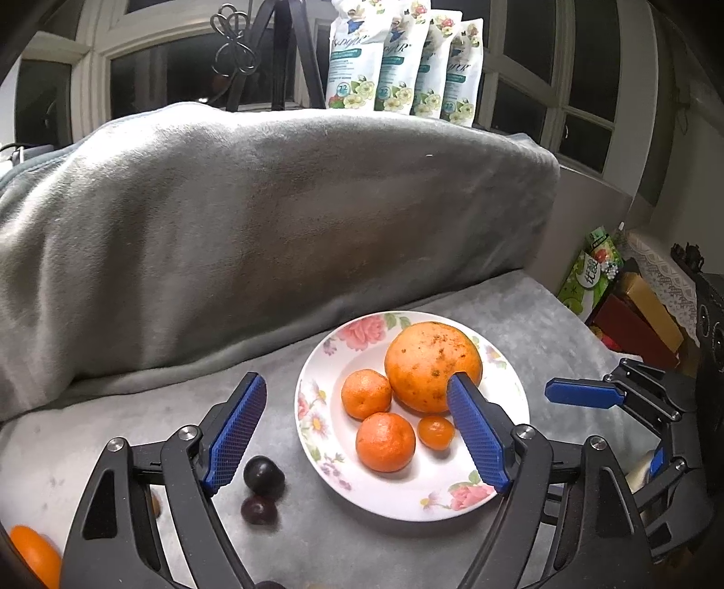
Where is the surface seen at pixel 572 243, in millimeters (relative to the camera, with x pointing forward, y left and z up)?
(492, -498, 135)

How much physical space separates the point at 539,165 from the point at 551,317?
0.20m

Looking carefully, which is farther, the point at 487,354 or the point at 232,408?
the point at 487,354

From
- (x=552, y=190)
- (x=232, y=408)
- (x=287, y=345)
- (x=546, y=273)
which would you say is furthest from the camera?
(x=546, y=273)

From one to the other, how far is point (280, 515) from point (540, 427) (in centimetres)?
22.4

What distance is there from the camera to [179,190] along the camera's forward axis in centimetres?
13.7

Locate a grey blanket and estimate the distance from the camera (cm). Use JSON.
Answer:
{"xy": [271, 217], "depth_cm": 17.2}

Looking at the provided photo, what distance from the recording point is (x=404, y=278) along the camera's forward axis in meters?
0.28

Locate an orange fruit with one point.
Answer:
(33, 557)

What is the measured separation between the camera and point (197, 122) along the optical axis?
0.12 m

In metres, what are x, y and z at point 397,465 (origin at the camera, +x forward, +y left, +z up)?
(0.154, -0.026, -0.104)

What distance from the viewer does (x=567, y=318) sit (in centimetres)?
30.2

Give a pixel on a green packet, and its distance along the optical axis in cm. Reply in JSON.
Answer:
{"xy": [588, 276], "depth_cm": 53.1}

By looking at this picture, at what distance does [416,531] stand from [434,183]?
0.27m

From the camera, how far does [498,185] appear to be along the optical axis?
0.855 ft

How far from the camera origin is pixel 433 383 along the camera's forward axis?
17.2 cm

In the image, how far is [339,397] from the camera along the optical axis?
201 mm

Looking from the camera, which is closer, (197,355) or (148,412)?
(148,412)

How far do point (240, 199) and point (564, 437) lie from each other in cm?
32.2

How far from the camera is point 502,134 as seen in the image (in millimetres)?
1146
